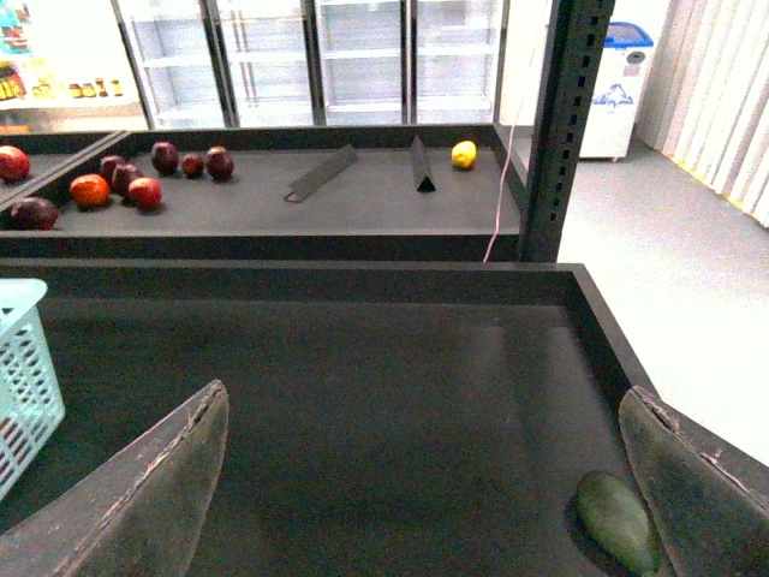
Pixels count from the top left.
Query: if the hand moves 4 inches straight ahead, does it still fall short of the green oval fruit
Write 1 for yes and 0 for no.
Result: 1
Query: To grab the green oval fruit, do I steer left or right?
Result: right
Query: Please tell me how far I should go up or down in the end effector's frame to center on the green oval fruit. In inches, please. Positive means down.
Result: 13.3
